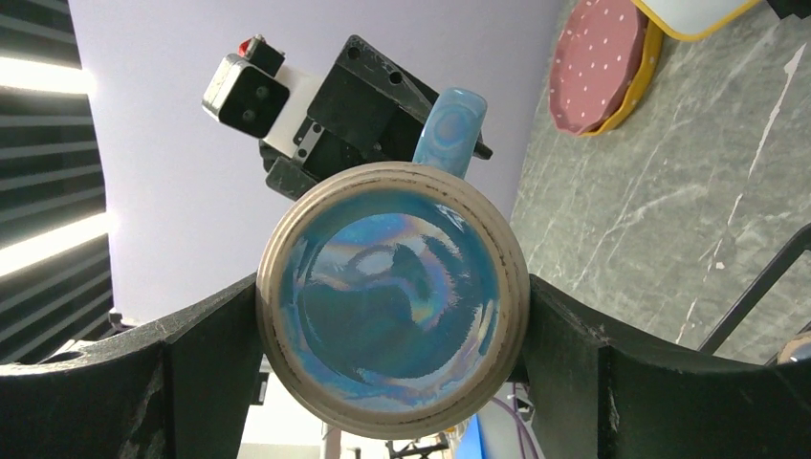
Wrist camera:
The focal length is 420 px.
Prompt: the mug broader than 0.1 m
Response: nope

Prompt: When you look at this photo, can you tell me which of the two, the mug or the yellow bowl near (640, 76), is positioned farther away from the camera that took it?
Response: yellow bowl

